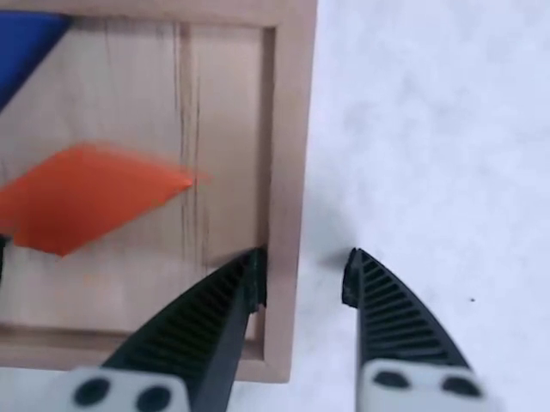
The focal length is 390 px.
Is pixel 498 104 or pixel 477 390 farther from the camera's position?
pixel 498 104

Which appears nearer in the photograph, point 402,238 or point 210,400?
point 210,400

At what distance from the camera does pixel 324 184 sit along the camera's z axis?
0.387 feet

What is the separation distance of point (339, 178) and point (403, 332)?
48mm

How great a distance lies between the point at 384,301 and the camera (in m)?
0.10

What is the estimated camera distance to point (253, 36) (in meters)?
0.10

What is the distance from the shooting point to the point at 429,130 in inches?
4.38

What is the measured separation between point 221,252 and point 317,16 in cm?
7.4

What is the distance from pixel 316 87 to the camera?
0.351 feet

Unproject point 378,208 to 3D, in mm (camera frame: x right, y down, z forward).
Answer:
(29, 1, 121)

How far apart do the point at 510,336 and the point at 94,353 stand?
147 millimetres

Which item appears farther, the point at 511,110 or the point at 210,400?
the point at 511,110

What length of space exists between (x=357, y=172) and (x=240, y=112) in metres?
0.04

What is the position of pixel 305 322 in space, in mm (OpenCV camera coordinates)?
(7, 41, 135)

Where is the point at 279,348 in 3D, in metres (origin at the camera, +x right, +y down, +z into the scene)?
(-0.002, 0.048, 0.132)

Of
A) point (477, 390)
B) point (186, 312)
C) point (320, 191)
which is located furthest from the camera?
point (320, 191)

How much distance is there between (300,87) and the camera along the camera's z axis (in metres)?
0.10

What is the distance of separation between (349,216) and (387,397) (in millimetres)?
60

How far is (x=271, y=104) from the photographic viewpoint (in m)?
0.11

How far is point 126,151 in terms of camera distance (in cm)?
11.2

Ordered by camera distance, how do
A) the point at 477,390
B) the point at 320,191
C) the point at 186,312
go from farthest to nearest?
the point at 320,191
the point at 186,312
the point at 477,390

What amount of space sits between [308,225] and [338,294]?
28 mm

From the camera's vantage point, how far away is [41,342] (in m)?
0.13
